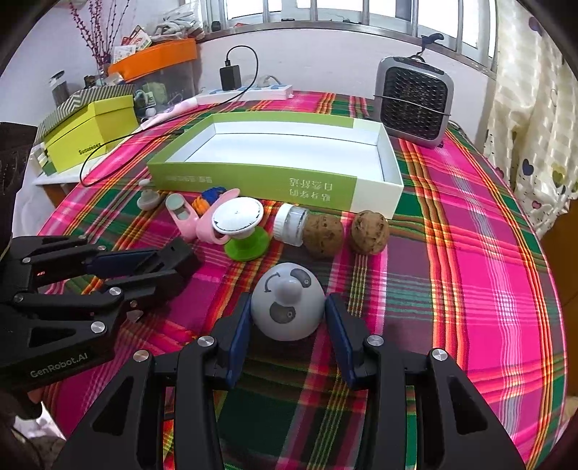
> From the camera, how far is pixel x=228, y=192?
6.6 inches
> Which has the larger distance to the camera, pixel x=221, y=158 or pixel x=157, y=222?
pixel x=221, y=158
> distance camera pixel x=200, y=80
22.0 inches
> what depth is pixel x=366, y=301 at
5.1 inches
